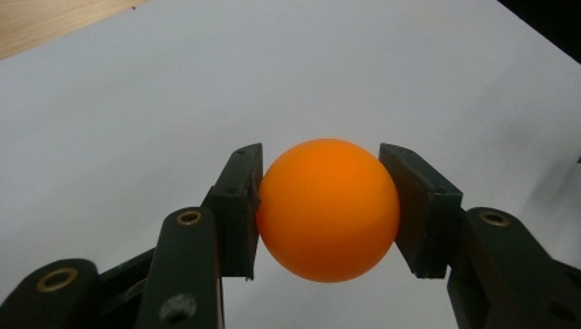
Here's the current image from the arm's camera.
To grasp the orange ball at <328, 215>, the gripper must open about 4.1 cm.
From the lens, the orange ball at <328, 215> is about 8.0 cm away.
